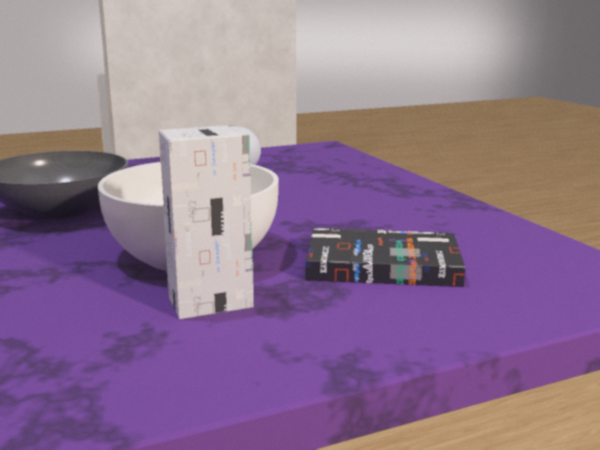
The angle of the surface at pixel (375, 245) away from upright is 90 degrees.
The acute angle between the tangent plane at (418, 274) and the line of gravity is 0 degrees.
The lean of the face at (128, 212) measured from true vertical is 2 degrees.
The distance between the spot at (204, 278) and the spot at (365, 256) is 118 mm.
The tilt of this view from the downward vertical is 71 degrees.
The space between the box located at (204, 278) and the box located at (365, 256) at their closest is 46 mm.
